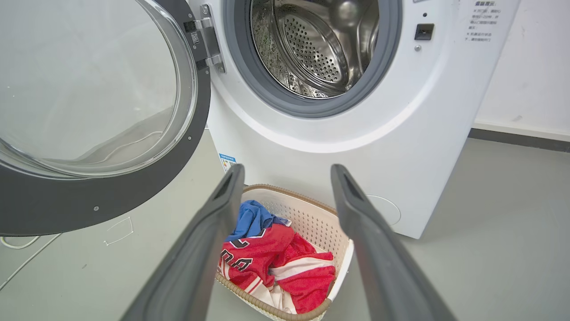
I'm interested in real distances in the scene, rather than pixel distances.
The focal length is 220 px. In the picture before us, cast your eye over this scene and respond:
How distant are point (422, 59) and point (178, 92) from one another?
18.37 inches

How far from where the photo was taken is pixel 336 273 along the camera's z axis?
0.488 meters

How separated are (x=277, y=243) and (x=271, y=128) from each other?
10.96 inches

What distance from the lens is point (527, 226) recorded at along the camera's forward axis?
1.813 feet

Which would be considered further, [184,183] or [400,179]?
[184,183]

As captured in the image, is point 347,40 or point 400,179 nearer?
point 400,179

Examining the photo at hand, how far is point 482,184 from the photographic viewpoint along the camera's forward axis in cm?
68.8

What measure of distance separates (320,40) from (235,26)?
0.386m

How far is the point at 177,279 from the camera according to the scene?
2.41 inches

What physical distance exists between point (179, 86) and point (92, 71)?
0.149 metres

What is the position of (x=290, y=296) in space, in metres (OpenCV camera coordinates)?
(0.018, 0.310, 0.487)

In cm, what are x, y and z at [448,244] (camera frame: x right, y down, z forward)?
(42.8, 22.4, 55.3)

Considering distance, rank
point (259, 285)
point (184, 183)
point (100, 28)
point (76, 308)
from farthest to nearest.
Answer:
point (184, 183) → point (76, 308) → point (259, 285) → point (100, 28)

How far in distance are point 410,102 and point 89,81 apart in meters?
0.556

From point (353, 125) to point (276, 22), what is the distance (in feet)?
1.808

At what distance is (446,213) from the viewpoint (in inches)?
24.61

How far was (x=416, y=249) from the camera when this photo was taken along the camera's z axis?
0.547 metres

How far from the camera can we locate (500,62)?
708 mm

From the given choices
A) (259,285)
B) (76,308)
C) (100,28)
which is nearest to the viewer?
(100,28)

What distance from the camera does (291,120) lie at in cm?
52.7

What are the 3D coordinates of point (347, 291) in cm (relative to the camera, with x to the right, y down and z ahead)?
(14.9, 30.7, 49.8)

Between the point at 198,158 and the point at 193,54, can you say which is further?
the point at 198,158

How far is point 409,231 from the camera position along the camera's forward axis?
0.541 metres
